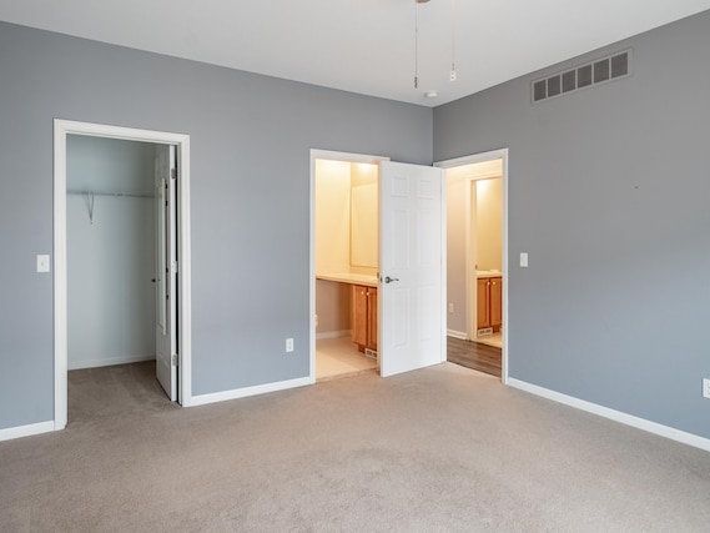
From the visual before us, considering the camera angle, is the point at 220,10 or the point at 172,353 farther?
the point at 172,353

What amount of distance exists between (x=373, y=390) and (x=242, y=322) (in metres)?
1.27

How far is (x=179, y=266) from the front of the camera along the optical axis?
366 centimetres

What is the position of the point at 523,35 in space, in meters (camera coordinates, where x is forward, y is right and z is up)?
(3.22, 1.15, 1.58)

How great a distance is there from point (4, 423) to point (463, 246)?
506 cm

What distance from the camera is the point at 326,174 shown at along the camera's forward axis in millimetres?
6192

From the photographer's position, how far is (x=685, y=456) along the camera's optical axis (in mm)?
2841

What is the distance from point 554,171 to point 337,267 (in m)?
3.25

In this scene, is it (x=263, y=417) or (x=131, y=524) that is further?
(x=263, y=417)

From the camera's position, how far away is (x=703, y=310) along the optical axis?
2.94m

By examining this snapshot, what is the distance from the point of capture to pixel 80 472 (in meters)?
2.60

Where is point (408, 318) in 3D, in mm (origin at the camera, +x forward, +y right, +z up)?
(4650, 532, -521)

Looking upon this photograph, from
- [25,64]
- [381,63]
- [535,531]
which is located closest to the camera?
[535,531]

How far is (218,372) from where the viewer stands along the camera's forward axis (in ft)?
12.4

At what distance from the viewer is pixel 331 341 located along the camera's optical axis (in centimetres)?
612

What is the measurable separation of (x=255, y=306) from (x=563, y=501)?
2605 mm

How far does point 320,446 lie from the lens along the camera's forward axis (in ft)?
9.68

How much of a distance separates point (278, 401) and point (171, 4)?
2881 millimetres

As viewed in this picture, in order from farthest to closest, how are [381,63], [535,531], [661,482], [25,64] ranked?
[381,63] > [25,64] > [661,482] > [535,531]

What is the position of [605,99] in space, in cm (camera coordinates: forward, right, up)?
(343, 183, 122)

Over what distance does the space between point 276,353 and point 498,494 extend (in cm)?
223

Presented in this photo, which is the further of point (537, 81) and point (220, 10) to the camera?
point (537, 81)

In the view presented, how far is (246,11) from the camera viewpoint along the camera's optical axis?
287cm
